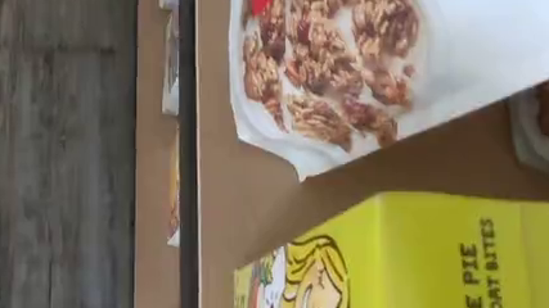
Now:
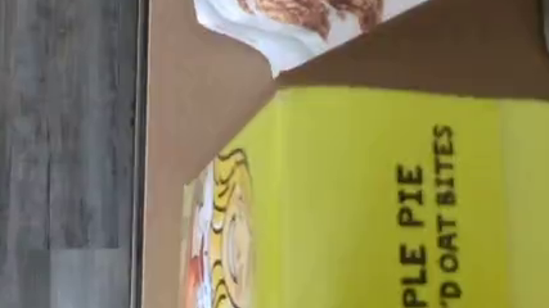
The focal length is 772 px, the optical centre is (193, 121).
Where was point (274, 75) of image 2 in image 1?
[301, 179]
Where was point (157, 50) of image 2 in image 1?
[206, 161]
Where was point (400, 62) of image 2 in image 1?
[401, 167]
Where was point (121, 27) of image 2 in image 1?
[118, 134]
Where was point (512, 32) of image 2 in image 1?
[487, 143]
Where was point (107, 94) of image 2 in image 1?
[106, 197]
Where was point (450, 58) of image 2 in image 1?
[440, 164]
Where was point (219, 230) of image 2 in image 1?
[291, 298]
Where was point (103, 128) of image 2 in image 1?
[102, 230]
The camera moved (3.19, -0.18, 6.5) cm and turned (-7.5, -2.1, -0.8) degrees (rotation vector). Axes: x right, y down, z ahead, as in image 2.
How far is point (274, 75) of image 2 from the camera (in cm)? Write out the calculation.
Same point in image 1: (301, 179)
Lens distortion: small
Corrected for the turn = (301, 179) rotated by (7.5, 2.1, 0.8) degrees = (330, 80)
Shift in x = 330 - 274 = 56 px
Pixels from centre = 330 - 193 = 137 px
Depth = (focal length * move right - pixels from centre * move ahead) / shift = (772 * 3.19 - 137 * 6.5) / 56 = (2462.68 - 890.5) / 56 = 1572.18 / 56 = 28.1 cm
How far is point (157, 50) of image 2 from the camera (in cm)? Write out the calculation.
Same point in image 1: (206, 161)
Lens distortion: small
Corrected for the turn = (206, 161) rotated by (7.5, 2.1, 0.8) degrees = (235, 60)
Shift in x = 235 - 157 = 78 px
Pixels from centre = 235 - 193 = 42 px
Depth = (focal length * move right - pixels from centre * move ahead) / shift = (772 * 3.19 - 42 * 6.5) / 78 = (2462.68 - 273) / 78 = 2189.68 / 78 = 28.1 cm
